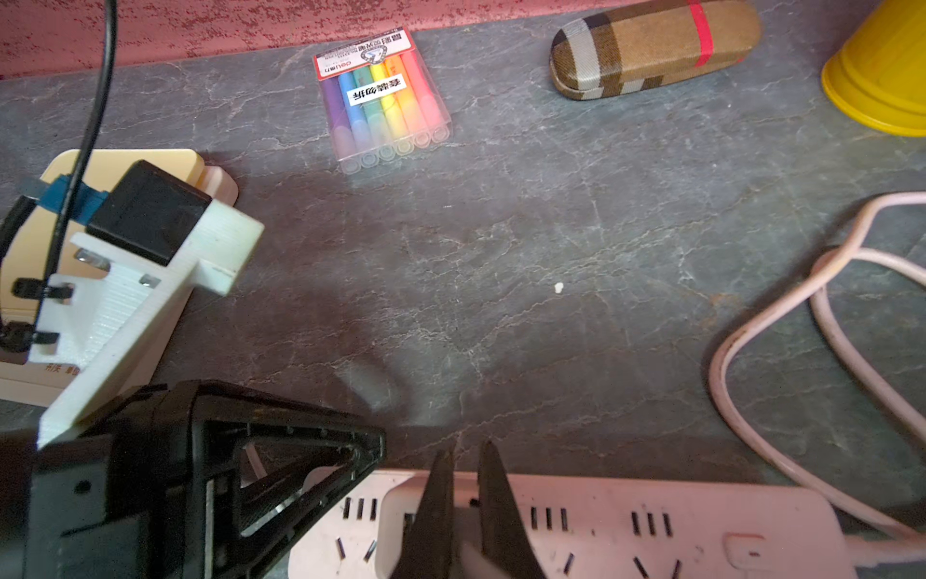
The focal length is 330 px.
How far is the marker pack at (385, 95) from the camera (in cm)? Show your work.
Actual size ≈ 9.3 cm
Edge pixels: (328, 116), (432, 80)
Size in the image = sqrt((432 - 328)^2 + (116 - 80)^2) = 110 px
Distance from the camera = focal length * actual size / size in the image = 330 * 9.3 / 110 = 27.9 cm
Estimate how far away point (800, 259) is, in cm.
20.4
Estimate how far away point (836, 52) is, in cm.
27.2
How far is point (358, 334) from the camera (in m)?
0.210
